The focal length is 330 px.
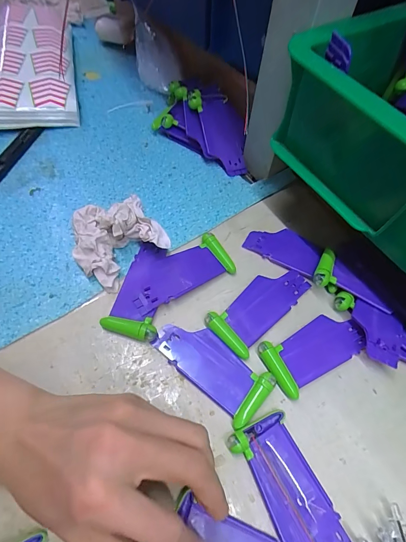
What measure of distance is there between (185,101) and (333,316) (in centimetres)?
26.8

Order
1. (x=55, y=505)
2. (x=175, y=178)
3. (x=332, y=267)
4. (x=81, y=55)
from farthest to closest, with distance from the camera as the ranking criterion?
(x=81, y=55) > (x=175, y=178) > (x=332, y=267) > (x=55, y=505)

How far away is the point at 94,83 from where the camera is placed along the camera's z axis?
41.0 cm

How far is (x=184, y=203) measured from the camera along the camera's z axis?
32.2cm

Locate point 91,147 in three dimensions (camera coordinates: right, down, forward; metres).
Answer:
(-0.121, -0.134, 0.354)

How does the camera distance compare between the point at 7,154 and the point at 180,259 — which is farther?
the point at 7,154

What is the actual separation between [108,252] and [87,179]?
0.349 feet

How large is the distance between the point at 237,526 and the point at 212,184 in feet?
0.918

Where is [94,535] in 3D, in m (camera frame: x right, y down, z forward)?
(-0.057, 0.139, 0.171)

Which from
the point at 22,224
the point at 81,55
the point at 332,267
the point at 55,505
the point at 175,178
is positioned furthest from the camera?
the point at 81,55

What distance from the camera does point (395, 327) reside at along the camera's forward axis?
251 mm

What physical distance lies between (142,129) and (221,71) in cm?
10.7

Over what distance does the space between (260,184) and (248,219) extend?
46 millimetres

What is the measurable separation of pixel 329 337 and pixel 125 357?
159 mm

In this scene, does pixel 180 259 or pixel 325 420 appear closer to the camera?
pixel 325 420

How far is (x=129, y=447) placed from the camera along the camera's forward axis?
16.1 cm

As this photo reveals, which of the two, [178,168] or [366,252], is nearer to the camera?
[366,252]

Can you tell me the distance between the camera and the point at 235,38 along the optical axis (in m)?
0.318

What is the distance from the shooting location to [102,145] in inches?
14.22

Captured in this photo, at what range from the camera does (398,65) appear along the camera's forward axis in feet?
0.886

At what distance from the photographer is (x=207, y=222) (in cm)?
31.3

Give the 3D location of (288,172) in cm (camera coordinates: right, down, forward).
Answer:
(9.0, -10.3, 34.2)

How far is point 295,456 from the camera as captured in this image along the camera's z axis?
8.44 inches
